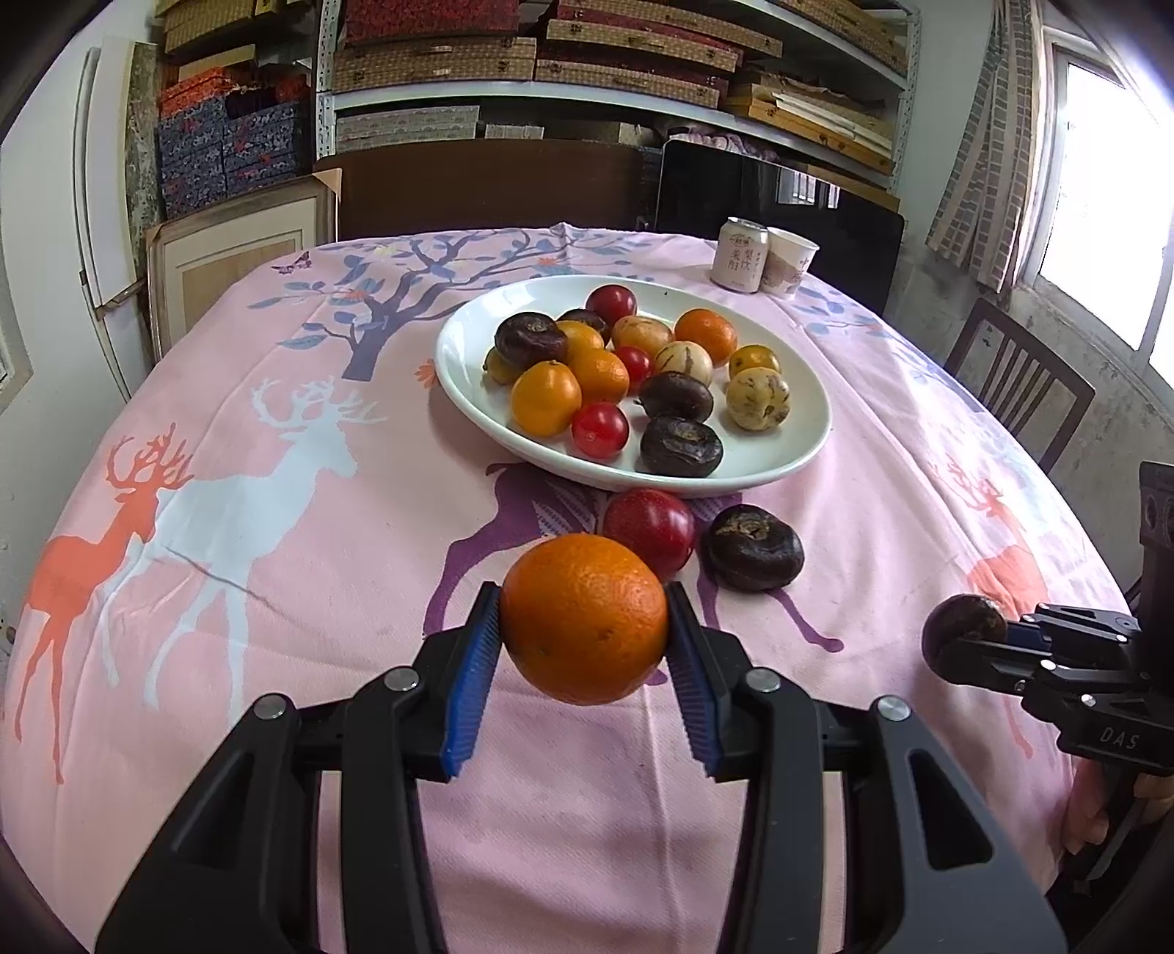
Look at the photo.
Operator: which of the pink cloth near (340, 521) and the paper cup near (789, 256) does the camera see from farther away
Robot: paper cup
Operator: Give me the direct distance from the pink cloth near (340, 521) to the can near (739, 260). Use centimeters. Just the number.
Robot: 51.4
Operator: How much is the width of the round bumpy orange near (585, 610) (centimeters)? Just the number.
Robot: 4.1
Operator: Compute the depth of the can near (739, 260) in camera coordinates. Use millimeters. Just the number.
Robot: 481
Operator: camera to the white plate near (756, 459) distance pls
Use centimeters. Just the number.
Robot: 24.9
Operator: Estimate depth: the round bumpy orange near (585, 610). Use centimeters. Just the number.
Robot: 9.8
